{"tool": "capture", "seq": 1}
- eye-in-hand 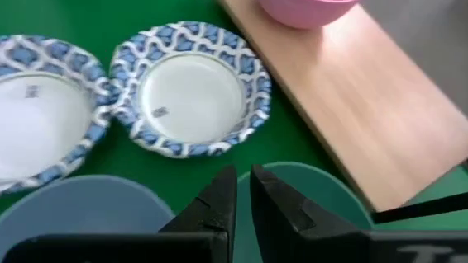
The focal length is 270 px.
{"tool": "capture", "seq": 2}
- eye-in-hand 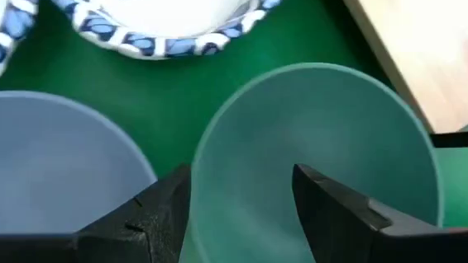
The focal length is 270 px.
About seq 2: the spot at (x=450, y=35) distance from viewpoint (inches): 7.9
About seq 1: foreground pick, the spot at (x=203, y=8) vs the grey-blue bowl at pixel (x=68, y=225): grey-blue bowl at pixel (x=68, y=225)
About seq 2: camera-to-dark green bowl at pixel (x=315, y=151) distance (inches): 7.9
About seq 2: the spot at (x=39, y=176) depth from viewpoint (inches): 7.3
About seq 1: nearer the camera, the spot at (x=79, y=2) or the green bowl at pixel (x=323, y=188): green bowl at pixel (x=323, y=188)
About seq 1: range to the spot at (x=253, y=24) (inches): 13.7
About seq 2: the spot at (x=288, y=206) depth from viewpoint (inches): 8.0
